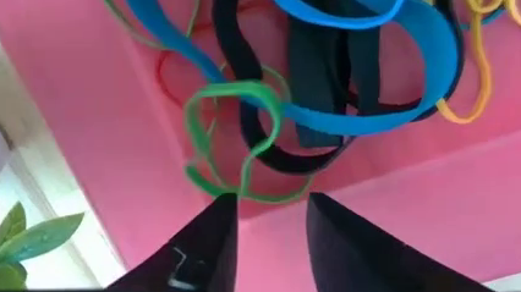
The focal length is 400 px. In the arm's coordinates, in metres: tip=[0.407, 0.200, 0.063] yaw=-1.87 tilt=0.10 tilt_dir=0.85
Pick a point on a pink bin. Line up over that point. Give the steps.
Pink bin: pixel (500, 191)
Going straight down, the gripper lands at: (281, 143)
Error right in the image ≈ 0.099 m
Error up in the image ≈ -0.023 m
Image right, in the arm's axes = (cos(yaw), sin(yaw)) = (cos(-1.87), sin(-1.87)) = (-0.295, -0.956)
Image up, in the arm's axes = (-sin(yaw), cos(yaw)) = (0.956, -0.295)
Move = error right * image right + error up * image up = 0.099 * (-0.295, -0.956) + (-0.023) * (0.956, -0.295) = (-0.051, -0.088) m
New position = tip + move = (0.407, 0.200) + (-0.051, -0.088) = (0.356, 0.112) m
Distance to move = sqrt((-0.051)^2 + (-0.088)^2) = 0.102 m
Lined up before moving (within 0.02 m)? 0.102 >= 0.02, so no
